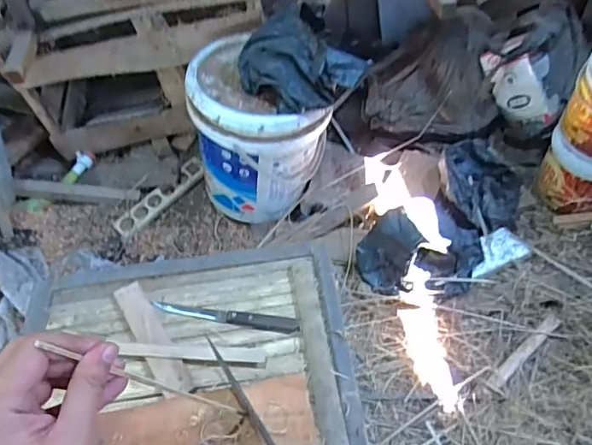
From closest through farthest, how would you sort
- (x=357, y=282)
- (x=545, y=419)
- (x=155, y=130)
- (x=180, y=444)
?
(x=180, y=444)
(x=545, y=419)
(x=357, y=282)
(x=155, y=130)

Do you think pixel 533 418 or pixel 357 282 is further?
pixel 357 282

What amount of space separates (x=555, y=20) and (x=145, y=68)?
1033 millimetres

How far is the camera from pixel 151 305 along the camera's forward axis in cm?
67.0

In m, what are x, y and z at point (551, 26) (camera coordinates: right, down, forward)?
(0.640, -0.491, 1.282)

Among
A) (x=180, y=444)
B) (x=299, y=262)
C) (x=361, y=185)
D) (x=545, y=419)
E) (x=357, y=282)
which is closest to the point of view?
(x=180, y=444)

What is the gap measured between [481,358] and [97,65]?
3.474 ft

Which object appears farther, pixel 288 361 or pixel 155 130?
pixel 155 130

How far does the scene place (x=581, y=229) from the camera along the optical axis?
1.15 meters

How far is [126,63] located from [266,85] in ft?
1.35

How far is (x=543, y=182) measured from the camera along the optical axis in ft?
3.95

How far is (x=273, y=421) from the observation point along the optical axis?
54.3 centimetres

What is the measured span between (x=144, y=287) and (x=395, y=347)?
53.4 centimetres

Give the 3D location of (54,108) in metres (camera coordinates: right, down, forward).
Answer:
(-0.635, -0.300, 1.342)

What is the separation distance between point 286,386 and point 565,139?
0.89 metres

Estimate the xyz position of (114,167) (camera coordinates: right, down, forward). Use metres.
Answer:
(-0.487, -0.147, 1.366)

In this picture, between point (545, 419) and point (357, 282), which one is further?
point (357, 282)

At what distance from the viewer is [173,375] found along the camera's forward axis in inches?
23.82

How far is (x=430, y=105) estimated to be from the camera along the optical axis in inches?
53.75

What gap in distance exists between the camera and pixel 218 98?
102.3cm

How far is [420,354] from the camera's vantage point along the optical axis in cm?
99.9

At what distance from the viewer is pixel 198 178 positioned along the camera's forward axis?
1.31m

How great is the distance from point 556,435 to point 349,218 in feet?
1.90
